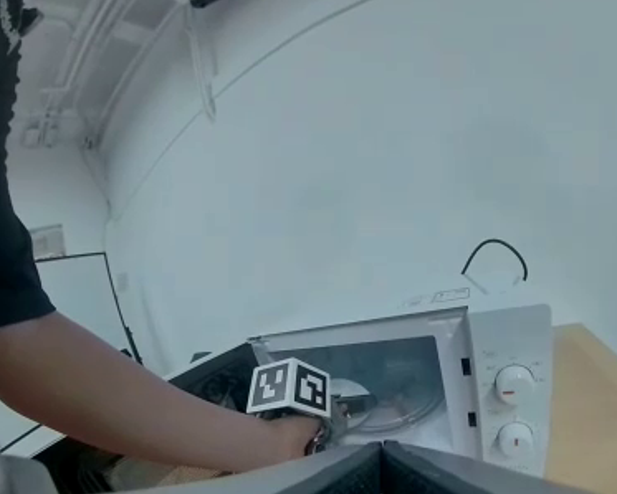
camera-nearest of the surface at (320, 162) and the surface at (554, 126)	the surface at (554, 126)
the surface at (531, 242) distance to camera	0.526 m
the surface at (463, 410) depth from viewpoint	0.207 m
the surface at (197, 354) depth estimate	1.549 m
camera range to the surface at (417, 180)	0.729 m
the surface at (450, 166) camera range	0.669 m
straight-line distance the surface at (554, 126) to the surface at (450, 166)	0.334 m
